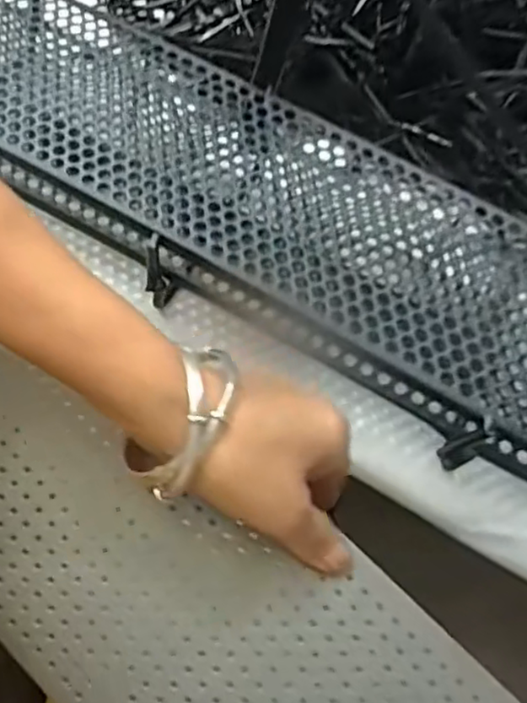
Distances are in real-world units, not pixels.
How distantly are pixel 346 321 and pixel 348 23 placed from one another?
277mm

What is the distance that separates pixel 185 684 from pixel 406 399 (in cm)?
22.1

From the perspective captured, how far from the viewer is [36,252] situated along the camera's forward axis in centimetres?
21.4

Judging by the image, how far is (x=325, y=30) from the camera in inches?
20.61

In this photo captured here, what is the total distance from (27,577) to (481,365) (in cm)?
27.8

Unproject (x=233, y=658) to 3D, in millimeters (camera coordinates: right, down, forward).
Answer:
(-16, 135, 285)

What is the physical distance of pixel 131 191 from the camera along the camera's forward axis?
0.395m

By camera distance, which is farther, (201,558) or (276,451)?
(201,558)

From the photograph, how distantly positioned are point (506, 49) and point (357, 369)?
12.01 inches

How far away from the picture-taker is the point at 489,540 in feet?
1.493

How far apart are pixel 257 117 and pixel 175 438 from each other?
0.279 metres

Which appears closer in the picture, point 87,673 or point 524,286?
point 87,673

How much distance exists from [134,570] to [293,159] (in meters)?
0.277

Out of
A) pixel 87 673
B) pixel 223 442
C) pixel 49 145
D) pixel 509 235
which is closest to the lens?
pixel 223 442

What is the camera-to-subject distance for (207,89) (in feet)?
1.427

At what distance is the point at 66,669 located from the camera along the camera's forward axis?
11.06 inches

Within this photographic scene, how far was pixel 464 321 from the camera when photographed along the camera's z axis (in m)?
0.403

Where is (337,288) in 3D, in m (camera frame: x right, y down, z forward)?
(0.041, -0.039, 0.398)

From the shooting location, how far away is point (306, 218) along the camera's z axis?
40.8cm

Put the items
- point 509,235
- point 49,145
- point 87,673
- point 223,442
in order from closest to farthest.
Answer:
point 223,442 → point 87,673 → point 49,145 → point 509,235

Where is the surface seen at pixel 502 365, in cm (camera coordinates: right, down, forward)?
(13.4, 0.7, 39.9)

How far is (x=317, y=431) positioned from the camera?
0.266 metres

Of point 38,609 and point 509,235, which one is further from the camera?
point 509,235
